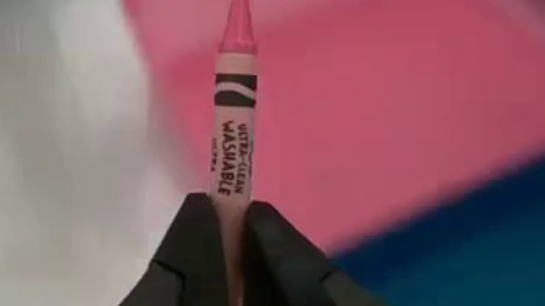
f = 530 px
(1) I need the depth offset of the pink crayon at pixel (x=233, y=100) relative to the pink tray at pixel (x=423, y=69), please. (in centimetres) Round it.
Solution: -25
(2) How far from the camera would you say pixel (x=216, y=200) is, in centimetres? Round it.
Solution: 10
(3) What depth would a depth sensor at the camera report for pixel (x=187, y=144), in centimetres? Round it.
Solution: 31
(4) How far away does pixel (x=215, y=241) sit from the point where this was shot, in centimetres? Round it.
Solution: 8
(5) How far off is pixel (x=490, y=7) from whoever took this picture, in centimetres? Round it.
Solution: 38
